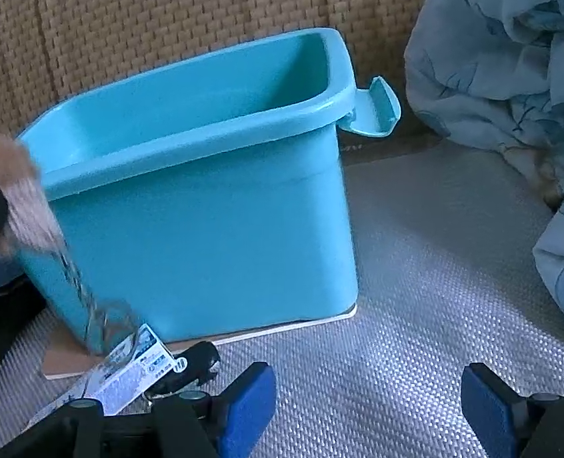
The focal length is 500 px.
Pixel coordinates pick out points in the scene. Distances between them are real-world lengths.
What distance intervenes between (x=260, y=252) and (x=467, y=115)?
9.19 inches

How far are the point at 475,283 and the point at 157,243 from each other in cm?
20.3

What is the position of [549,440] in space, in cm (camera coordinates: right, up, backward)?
(4.2, -3.4, -6.7)

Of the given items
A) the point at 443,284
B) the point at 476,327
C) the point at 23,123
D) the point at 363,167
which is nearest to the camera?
the point at 476,327

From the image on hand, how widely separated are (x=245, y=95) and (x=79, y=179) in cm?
18.2

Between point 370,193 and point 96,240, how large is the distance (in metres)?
0.250

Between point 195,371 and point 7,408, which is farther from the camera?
point 7,408

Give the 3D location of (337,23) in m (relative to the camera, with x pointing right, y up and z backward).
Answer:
(0.053, 0.222, -0.502)

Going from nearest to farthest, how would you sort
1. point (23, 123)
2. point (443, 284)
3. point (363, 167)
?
1. point (443, 284)
2. point (363, 167)
3. point (23, 123)

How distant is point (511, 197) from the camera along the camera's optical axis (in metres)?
0.350

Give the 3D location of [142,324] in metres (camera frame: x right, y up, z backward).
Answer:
(-0.097, -0.063, -0.328)

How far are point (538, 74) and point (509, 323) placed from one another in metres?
0.184

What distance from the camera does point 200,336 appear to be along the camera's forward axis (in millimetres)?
337

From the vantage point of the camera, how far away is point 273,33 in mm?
514

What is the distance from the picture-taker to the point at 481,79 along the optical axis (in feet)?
1.234

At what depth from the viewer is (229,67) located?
1.238ft

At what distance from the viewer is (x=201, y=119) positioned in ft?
1.306

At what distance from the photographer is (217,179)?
25.5cm

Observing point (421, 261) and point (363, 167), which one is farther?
point (363, 167)

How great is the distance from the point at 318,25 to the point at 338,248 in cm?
31.5

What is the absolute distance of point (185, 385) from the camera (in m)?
0.304

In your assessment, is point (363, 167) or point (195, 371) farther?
point (363, 167)

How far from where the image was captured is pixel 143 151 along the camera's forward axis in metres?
0.239
